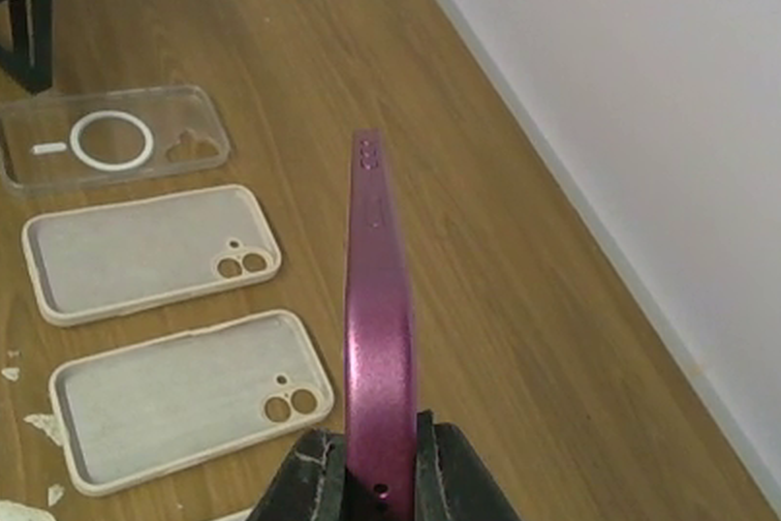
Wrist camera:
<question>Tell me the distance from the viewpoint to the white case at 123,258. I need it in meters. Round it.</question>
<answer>0.47 meters</answer>
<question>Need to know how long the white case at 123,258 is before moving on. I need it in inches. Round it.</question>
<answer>6 inches</answer>
